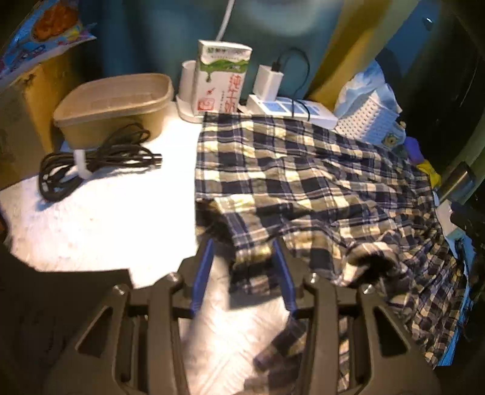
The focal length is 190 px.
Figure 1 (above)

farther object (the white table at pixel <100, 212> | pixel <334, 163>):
Pixel <334, 163>
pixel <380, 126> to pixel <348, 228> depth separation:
84mm
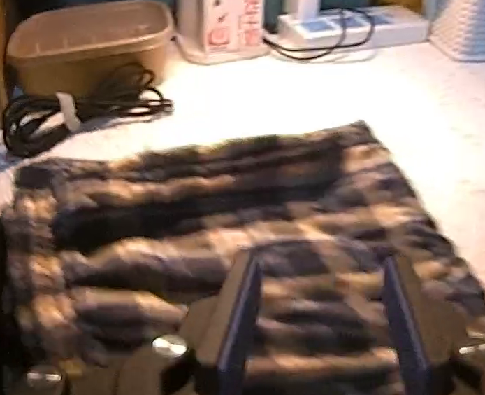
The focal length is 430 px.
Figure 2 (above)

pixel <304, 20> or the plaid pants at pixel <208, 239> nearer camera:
The plaid pants at pixel <208, 239>
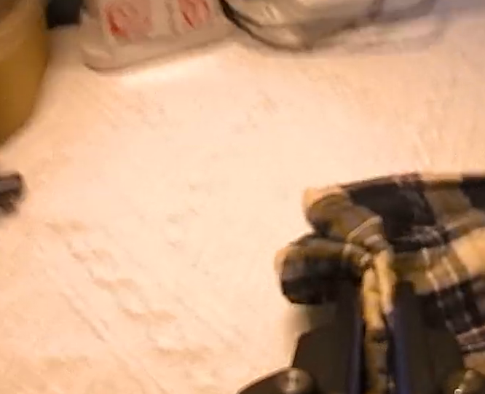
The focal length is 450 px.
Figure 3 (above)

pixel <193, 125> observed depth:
204mm
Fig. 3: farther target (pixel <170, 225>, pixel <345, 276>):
Pixel <170, 225>
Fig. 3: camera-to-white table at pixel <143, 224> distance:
170mm
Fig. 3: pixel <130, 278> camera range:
155mm
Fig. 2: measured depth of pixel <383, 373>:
164mm
